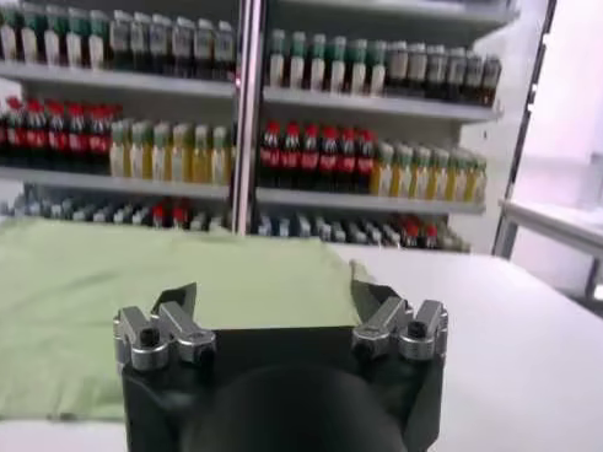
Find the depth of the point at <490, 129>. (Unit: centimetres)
approx. 159.0 cm
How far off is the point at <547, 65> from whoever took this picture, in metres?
approx. 2.063 m
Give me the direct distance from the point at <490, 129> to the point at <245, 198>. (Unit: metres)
approx. 0.994 m
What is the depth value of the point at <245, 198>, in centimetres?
approx. 136.3 cm
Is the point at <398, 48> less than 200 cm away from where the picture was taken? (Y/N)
Y
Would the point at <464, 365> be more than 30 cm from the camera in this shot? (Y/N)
Y
